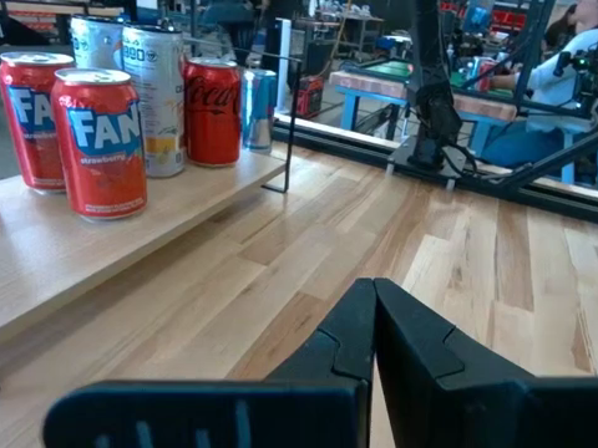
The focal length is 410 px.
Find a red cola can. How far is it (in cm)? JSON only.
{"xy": [212, 76], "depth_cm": 44.2}
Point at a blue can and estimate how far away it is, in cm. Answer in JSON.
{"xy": [258, 82], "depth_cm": 50.9}
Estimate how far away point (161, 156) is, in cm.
43.4
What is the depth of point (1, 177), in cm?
229.1
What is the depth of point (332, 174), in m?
0.667
